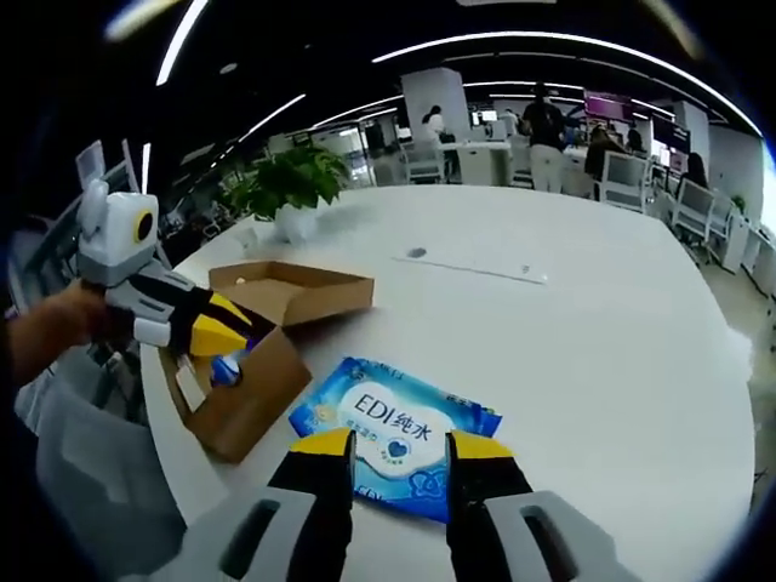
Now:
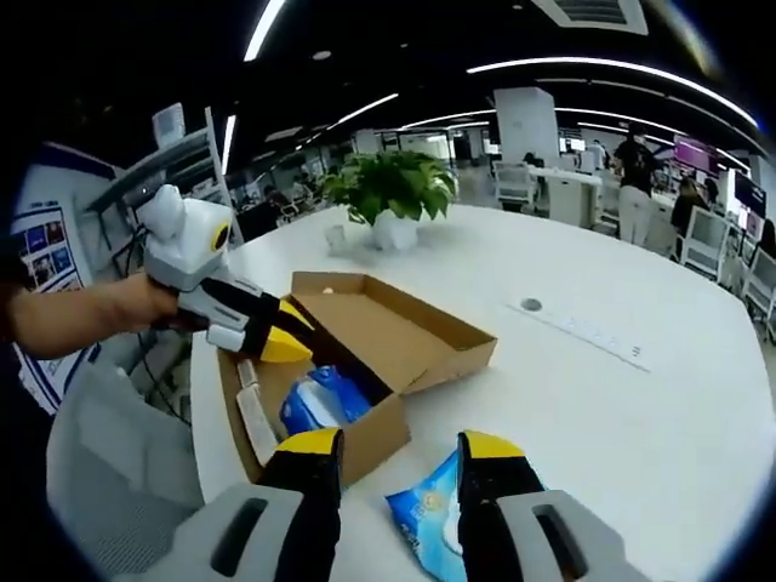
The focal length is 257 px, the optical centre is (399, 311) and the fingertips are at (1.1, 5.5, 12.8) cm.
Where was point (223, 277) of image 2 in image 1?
[153, 273]
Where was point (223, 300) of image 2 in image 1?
[149, 293]
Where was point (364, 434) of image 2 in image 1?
[258, 368]
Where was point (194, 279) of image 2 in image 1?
[119, 273]
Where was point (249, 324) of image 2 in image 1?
[173, 314]
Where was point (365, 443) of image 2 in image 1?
[262, 375]
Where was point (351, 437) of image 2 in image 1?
[249, 367]
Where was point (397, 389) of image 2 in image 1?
[278, 324]
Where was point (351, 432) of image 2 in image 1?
[245, 366]
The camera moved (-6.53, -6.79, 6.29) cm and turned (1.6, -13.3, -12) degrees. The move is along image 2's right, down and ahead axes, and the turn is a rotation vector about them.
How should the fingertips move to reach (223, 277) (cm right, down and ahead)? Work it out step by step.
In image 1: (153, 273)
Lens distortion: too large to triangulate
Depth ≈ 20.4 cm
Right of the camera ≈ -16.9 cm
Down from the camera ≈ -3.4 cm
From the fingertips = (right, down, depth) - fingertips = (-16.9, -3.4, 20.4) - (1.1, 5.5, 12.8) = (-18.0, -8.9, 7.6) cm
Between the fingers? no
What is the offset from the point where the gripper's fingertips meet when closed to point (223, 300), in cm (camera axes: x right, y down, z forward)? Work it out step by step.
In image 1: (149, 293)
Lens distortion: too large to triangulate
Depth ≈ 20.3 cm
Right of the camera ≈ -16.7 cm
Down from the camera ≈ -1.1 cm
From the fingertips = (right, down, depth) - fingertips = (-16.7, -1.1, 20.3) - (1.1, 5.5, 12.8) = (-17.8, -6.6, 7.5) cm
Between the fingers? no
